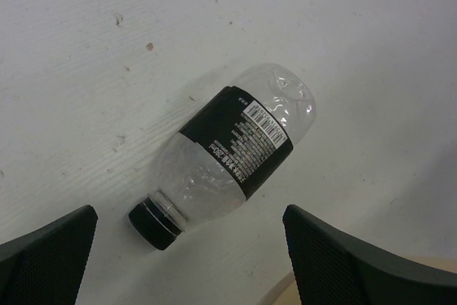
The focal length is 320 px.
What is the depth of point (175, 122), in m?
0.22
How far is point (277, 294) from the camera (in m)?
0.24
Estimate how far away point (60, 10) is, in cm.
20.4
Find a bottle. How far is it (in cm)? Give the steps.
Pixel: (224, 153)
Edges: (142, 235), (299, 78)
Size in pixels = √((299 - 142)² + (235 - 78)²) = 222 px
Real size ≈ 13.2 cm
Distance = focal length · real size / size in pixels = 320 · 13.2 / 222 = 19.0 cm
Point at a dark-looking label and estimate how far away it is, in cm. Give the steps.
Pixel: (234, 128)
Edges: (207, 104), (273, 170)
Size in pixels = √((273 - 207)² + (170 - 104)²) = 93 px
Real size ≈ 5.6 cm
Distance = focal length · real size / size in pixels = 320 · 5.6 / 93 = 19.3 cm
